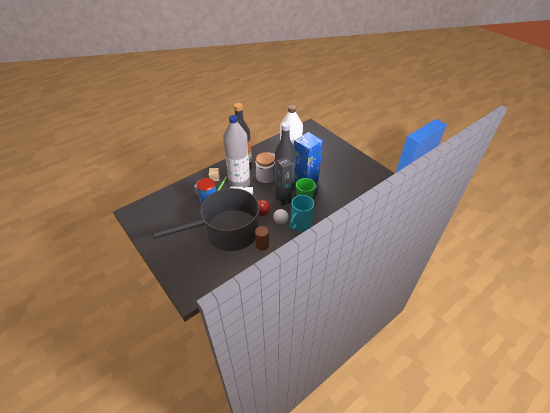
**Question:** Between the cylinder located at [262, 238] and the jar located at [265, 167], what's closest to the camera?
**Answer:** the cylinder

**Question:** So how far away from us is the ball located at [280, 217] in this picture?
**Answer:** 132 centimeters

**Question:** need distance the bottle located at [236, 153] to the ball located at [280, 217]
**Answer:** 29 centimeters

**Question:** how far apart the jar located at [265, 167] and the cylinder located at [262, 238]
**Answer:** 34 centimeters

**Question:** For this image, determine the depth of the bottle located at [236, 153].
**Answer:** 136 centimeters

